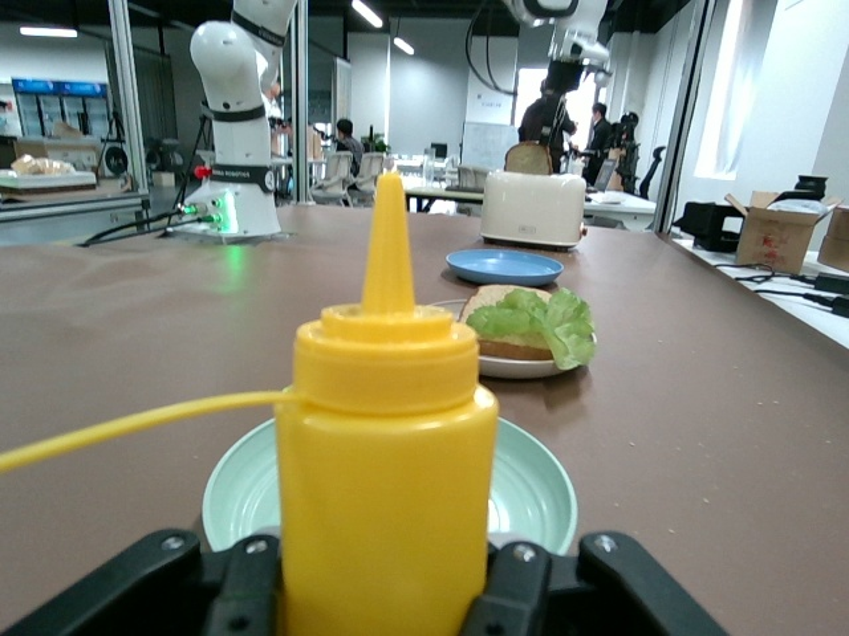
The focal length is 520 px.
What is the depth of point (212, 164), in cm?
104.1
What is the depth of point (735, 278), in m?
1.030
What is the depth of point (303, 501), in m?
0.093
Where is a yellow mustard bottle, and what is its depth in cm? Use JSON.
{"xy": [388, 429], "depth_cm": 8.7}
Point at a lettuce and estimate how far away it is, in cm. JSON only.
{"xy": [559, 323], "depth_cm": 51.5}
